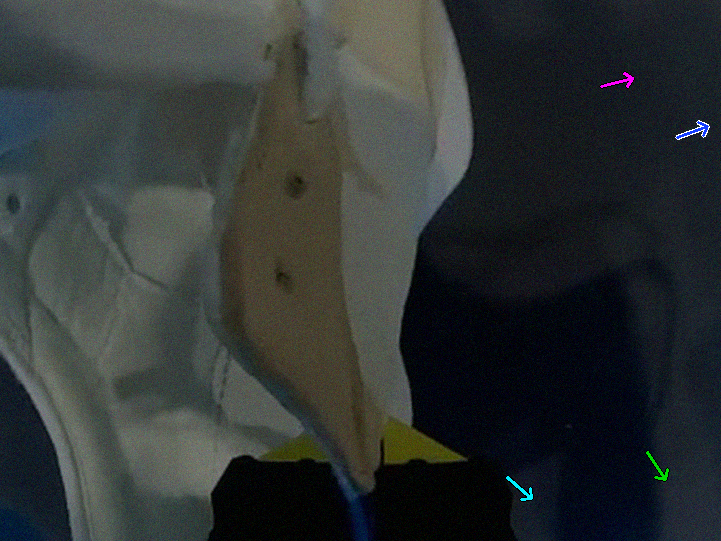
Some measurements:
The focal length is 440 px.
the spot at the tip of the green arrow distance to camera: 29 cm.
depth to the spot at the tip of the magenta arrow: 22 cm.
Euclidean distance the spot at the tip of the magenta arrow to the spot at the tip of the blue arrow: 8 cm.
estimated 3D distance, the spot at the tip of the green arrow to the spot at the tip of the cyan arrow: 15 cm.
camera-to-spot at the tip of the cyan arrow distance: 27 cm.
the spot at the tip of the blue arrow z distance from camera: 23 cm.
